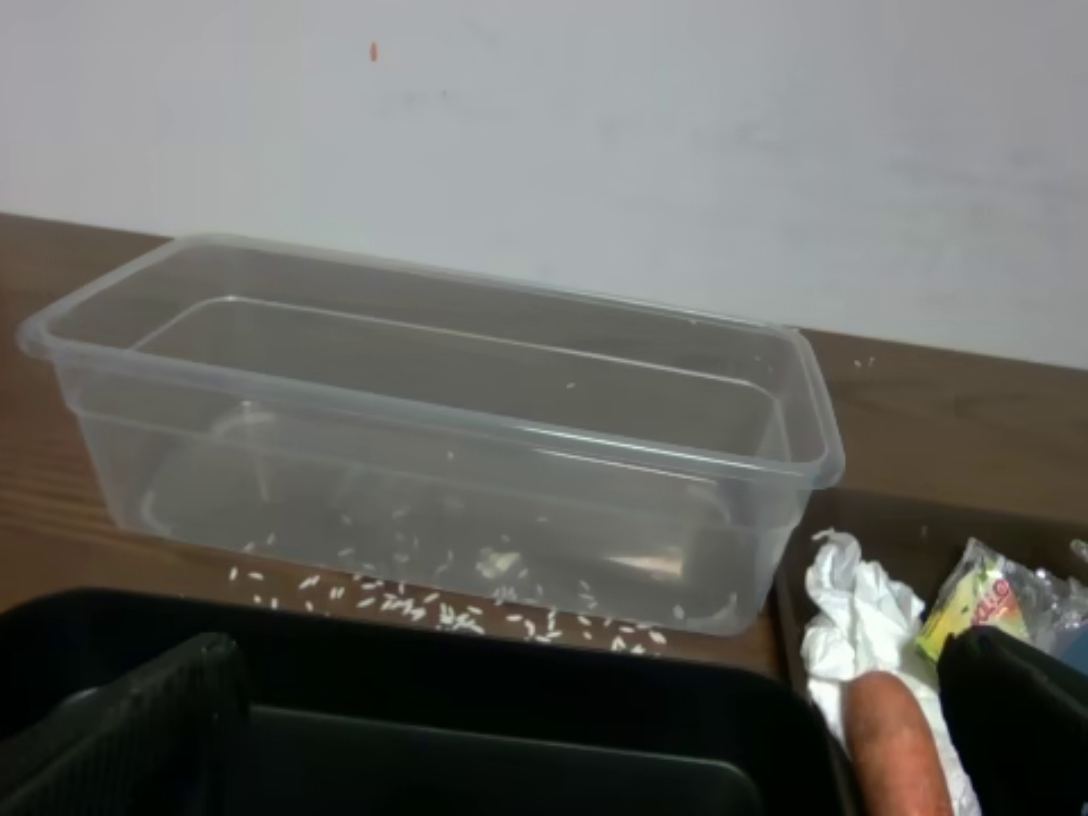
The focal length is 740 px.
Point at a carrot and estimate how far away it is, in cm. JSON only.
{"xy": [887, 728], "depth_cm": 25.5}
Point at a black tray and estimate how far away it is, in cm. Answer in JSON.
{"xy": [413, 721], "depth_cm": 26.0}
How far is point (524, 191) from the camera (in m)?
0.578
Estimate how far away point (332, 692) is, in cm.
25.5
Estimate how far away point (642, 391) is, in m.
0.387
